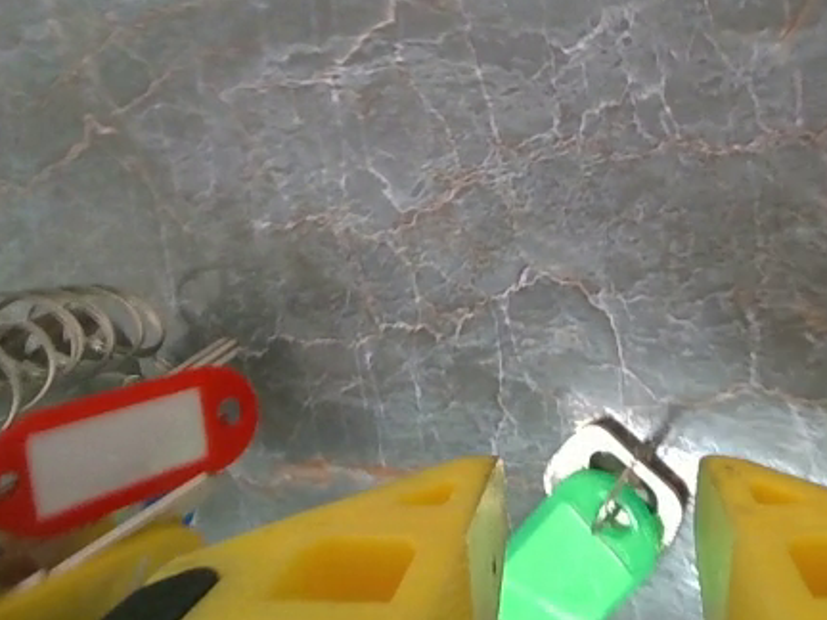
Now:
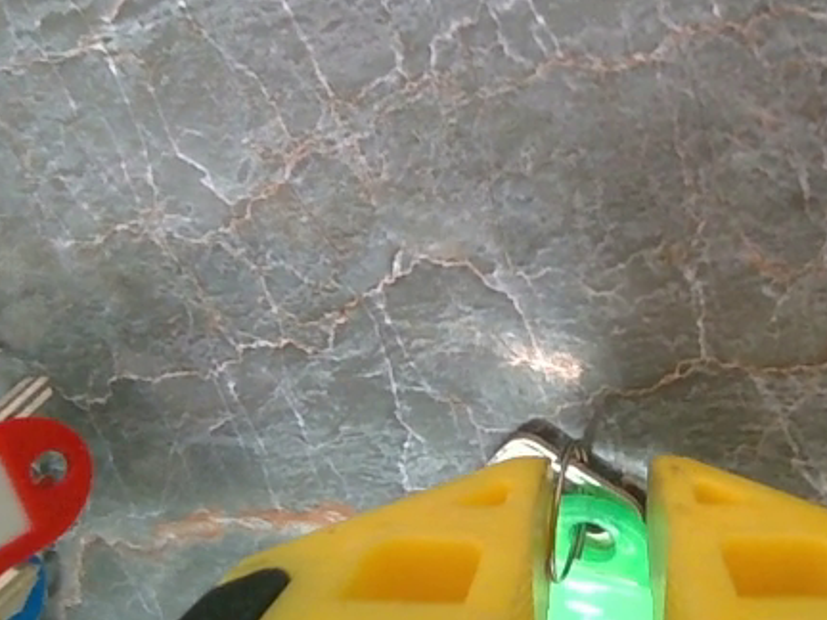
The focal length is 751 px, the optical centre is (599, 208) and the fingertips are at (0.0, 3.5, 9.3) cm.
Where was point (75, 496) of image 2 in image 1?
[244, 436]
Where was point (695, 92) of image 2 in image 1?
[775, 179]
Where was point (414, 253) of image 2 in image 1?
[538, 270]
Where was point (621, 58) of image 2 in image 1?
[723, 146]
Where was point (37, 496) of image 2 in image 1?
[216, 431]
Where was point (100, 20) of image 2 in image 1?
[334, 61]
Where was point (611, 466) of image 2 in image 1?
[664, 464]
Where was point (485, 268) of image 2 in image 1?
[592, 290]
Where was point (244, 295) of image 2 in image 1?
[395, 285]
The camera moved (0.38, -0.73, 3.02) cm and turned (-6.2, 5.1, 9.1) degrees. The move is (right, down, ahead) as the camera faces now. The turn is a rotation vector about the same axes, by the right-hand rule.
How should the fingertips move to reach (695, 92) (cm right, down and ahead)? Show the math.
Match in image 1: (775, 179)
Lens distortion: small
Without the rotation = (775, 179) rotated by (6.2, -5.1, -9.1) degrees = (694, 76)
Shift in y = 76 − 92 = -16 px
Pixels from centre = 76 − 208 = -132 px
Depth = (focal length × move down − pixels from centre × move ahead) / shift = (751 × (-0.73) − (-132) × 3.02) / (-16) = (-548.23 − (-398.64)) / (-16) = -149.59 / (-16) = 9.3 cm
Right of the camera = (x − centre x) × depth / focal length = (695 − 599) × 9.3 / 751 = 1.2 cm
Down from the camera = (y − centre y) × depth / focal length = (92 − 208) × 9.3 / 751 = -1.4 cm
Offset = (right, down, depth) − fingertips = (1.2, -1.4, 9.3) − (0.0, 3.5, 9.3) = (1.2, -4.9, 0.0) cm
Is that point where the fingertips would close? no
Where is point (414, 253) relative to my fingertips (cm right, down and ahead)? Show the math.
Match in image 1: (538, 270)
Lens distortion: small
Without the rotation = (538, 270) rotated by (6.2, -5.1, -9.1) degrees = (475, 203)
Shift in x = 475 − 414 = 61 px
Pixels from centre = 475 − 599 = -124 px
Depth = (focal length × move right − pixels from centre × move ahead) / shift = (751 × 0.38 − (-124) × 3.02) / 61 = (285.38 − (-374.48)) / 61 = 659.86 / 61 = 10.8 cm
Right of the camera = (x − centre x) × depth / focal length = (414 − 599) × 10.8 / 751 = -2.7 cm
Down from the camera = (y − centre y) × depth / focal length = (253 − 208) × 10.8 / 751 = 0.6 cm
Offset = (right, down, depth) − fingertips = (-2.7, 0.6, 10.8) − (0.0, 3.5, 9.3) = (-2.7, -2.9, 1.5) cm
Is that point where the fingertips would close? no
